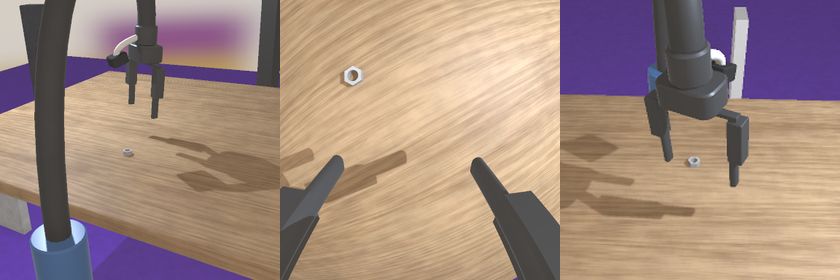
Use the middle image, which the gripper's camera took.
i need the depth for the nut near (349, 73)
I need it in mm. 169 mm
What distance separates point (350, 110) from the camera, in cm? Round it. 19 cm
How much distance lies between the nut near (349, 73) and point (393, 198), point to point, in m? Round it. 0.17 m
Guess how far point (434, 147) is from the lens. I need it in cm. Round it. 21 cm
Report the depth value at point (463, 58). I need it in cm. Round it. 19 cm
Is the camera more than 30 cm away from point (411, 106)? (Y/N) N
